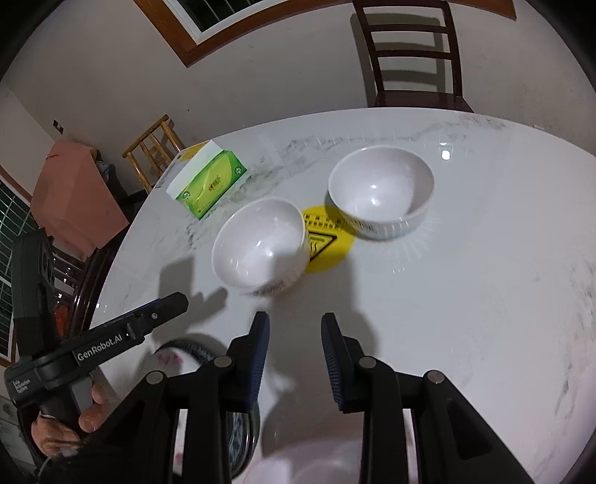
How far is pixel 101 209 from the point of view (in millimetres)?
1514

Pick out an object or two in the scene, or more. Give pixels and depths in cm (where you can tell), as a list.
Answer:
- yellow warning sticker (328,242): 27.5 cm
- pale pink plate (317,458)

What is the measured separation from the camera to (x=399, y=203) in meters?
0.260

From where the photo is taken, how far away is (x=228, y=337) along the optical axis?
0.266 metres

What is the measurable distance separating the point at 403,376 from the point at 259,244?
252 mm

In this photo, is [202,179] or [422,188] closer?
[422,188]

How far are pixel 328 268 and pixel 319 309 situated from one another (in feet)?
0.160

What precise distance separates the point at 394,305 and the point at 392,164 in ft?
0.534

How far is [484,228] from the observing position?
0.654 feet

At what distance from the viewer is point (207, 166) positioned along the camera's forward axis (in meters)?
0.370

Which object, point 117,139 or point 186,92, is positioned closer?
point 186,92

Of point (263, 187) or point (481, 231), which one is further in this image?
point (263, 187)

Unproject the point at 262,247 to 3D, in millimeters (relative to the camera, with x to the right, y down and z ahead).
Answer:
(-43, -13, 301)

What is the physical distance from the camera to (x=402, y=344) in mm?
190

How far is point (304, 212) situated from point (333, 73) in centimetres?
85.6

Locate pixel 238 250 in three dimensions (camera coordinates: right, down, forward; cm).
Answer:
(-7.0, -0.9, 28.2)

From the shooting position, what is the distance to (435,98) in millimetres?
558

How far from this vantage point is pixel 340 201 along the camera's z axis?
0.798ft
